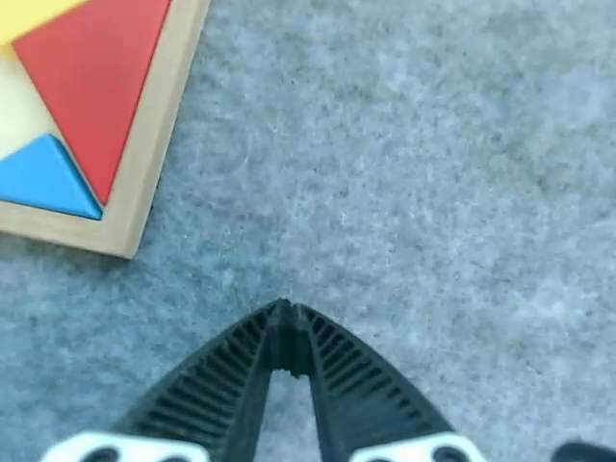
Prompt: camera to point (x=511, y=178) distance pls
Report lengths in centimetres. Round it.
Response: around 15 centimetres

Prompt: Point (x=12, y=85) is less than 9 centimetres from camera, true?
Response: no

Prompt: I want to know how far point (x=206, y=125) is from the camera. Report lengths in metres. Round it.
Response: around 0.15 metres

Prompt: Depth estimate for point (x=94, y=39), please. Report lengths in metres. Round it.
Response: around 0.15 metres

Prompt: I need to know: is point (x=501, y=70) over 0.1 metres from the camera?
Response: yes

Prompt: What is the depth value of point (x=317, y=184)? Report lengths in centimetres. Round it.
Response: around 15 centimetres

